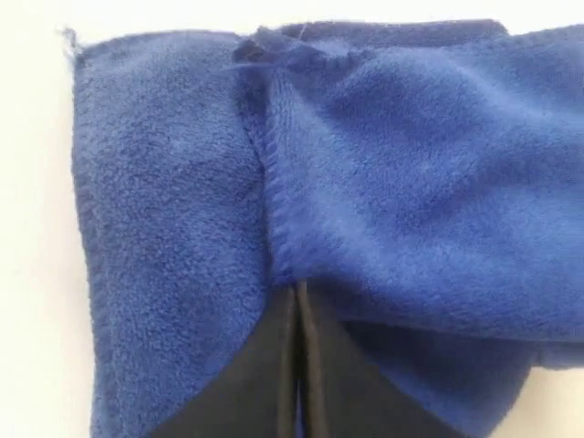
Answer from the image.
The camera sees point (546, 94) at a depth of 0.15 meters.
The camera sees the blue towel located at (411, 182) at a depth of 0.14 meters.
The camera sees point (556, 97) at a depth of 0.15 meters.
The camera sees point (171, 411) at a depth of 0.11 meters.
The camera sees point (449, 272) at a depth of 0.13 meters.
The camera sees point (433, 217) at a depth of 0.14 meters.
